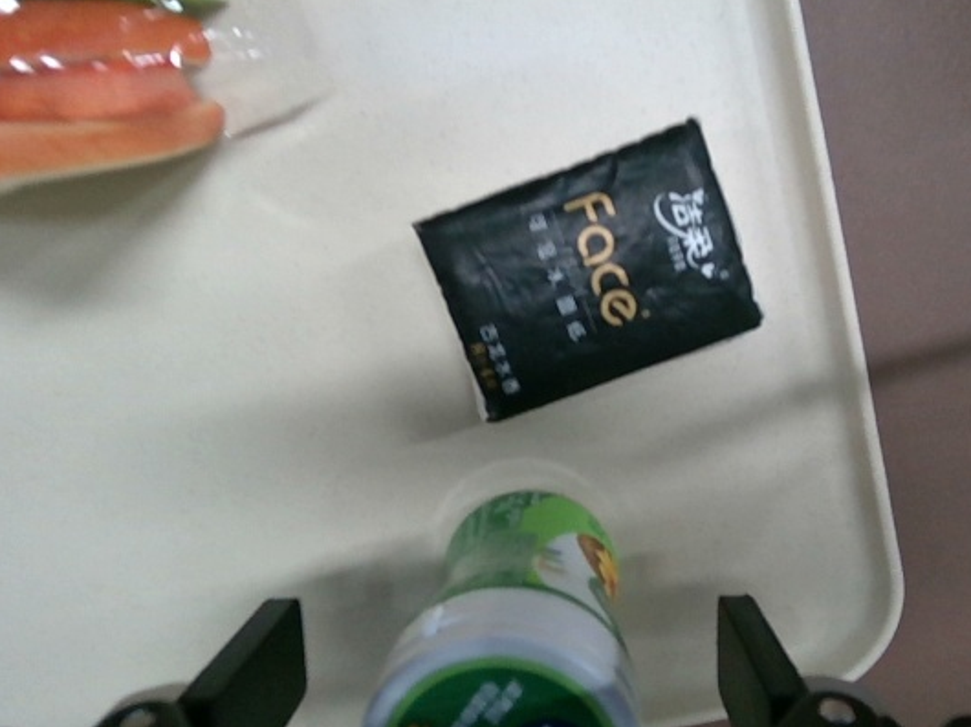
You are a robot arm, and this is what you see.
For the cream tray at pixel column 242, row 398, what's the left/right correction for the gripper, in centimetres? 8.4 centimetres left.
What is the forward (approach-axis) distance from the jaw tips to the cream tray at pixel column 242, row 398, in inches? 2.2 inches.
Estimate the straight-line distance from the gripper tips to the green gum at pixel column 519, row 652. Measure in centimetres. 2.9 centimetres.
